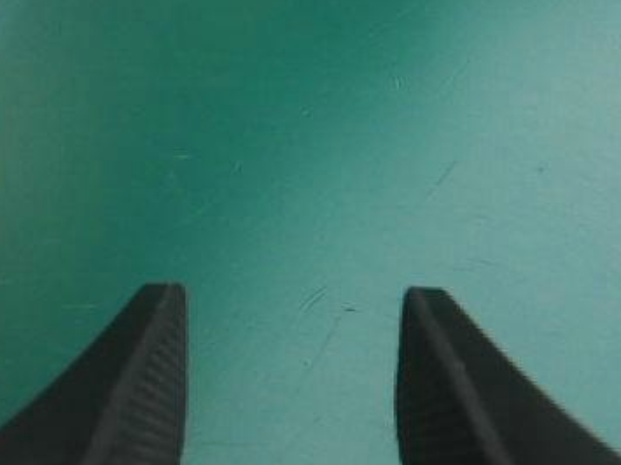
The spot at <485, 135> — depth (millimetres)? about 373 millimetres
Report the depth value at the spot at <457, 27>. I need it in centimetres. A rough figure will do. about 41 centimetres
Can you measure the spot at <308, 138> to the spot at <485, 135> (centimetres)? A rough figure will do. about 8 centimetres
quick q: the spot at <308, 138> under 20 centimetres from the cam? no
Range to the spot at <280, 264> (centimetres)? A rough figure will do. about 33 centimetres
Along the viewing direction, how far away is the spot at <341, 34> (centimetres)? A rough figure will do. about 40 centimetres
